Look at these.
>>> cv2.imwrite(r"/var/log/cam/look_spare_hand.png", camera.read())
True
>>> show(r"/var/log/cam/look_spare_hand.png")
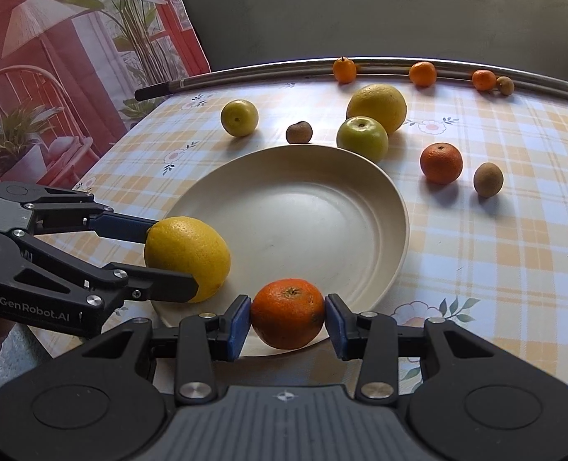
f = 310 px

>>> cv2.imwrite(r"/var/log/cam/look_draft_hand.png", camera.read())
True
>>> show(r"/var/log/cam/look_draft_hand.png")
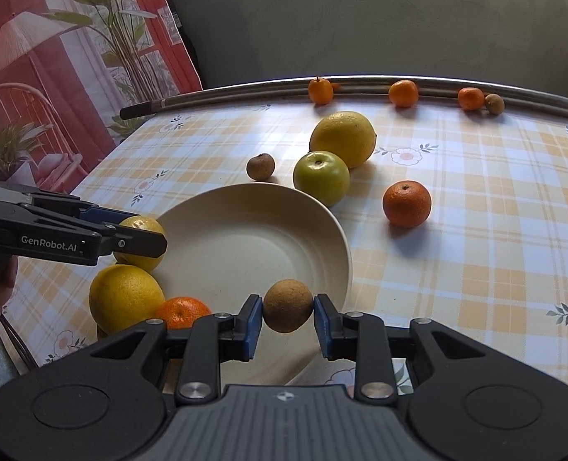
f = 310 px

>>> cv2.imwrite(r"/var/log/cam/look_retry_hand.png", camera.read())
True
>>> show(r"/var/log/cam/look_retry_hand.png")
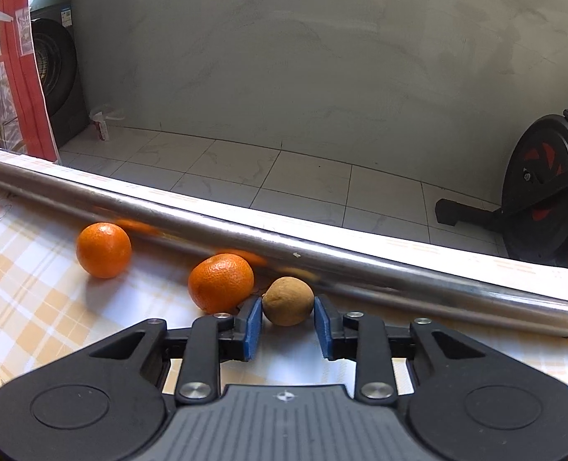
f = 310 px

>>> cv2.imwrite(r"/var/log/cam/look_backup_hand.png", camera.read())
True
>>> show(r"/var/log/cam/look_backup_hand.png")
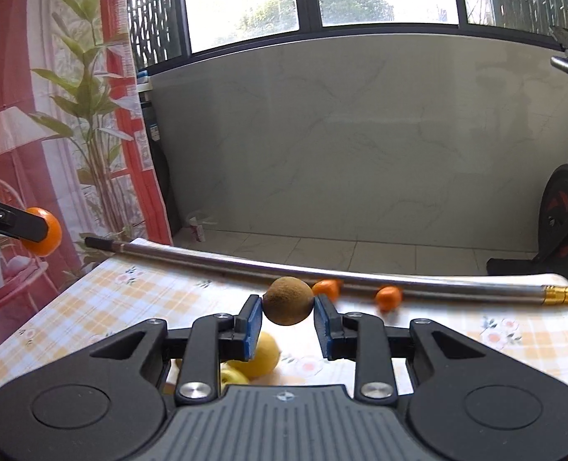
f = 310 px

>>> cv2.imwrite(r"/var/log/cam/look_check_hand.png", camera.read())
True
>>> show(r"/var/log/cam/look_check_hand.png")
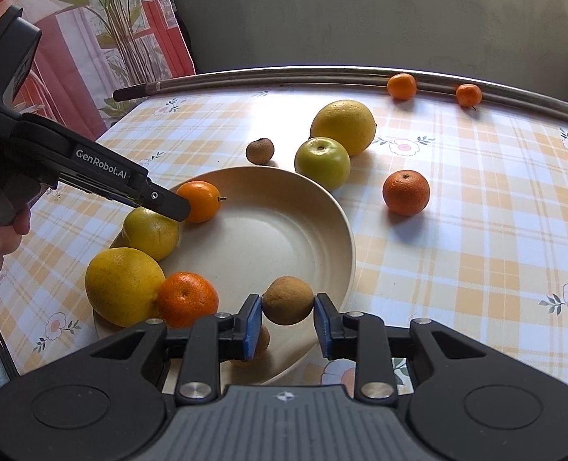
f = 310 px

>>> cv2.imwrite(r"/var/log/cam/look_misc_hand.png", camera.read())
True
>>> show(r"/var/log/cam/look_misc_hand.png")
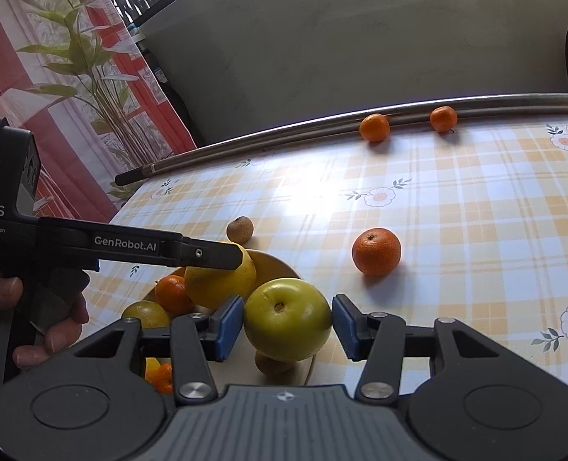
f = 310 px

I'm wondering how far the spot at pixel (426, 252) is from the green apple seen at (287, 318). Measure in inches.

5.6 inches

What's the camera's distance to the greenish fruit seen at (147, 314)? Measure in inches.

9.2 inches

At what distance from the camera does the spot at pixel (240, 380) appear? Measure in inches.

7.8 inches

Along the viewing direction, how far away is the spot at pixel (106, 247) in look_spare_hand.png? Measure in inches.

11.5 inches

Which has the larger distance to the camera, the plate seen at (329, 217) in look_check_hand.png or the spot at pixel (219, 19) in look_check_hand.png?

The spot at pixel (219, 19) in look_check_hand.png

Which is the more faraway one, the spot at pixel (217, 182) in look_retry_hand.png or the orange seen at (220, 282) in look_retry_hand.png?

The spot at pixel (217, 182) in look_retry_hand.png

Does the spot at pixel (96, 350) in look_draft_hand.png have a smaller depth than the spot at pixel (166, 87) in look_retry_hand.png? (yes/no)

Yes

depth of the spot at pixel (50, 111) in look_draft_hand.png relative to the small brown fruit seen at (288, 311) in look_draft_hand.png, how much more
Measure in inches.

19.1 inches

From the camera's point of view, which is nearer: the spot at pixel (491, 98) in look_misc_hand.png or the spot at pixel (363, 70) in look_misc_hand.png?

The spot at pixel (491, 98) in look_misc_hand.png

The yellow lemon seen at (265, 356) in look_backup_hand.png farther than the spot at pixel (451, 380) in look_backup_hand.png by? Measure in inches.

9.8 inches

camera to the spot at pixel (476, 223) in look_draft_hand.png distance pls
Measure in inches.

8.0 inches

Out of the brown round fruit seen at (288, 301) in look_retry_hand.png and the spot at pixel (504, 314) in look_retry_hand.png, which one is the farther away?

The spot at pixel (504, 314) in look_retry_hand.png

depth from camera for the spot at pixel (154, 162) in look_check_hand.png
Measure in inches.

14.0 inches

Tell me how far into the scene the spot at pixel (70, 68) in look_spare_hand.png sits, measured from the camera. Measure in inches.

23.5 inches

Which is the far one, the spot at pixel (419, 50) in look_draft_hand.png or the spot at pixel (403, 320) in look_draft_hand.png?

The spot at pixel (419, 50) in look_draft_hand.png

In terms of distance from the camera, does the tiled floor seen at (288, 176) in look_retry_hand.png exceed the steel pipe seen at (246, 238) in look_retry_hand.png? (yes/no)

Yes

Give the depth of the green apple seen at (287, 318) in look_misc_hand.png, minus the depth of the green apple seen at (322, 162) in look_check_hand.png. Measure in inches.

-4.2 inches

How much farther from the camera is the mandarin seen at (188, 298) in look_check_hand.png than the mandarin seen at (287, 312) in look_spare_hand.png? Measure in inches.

2.2 inches

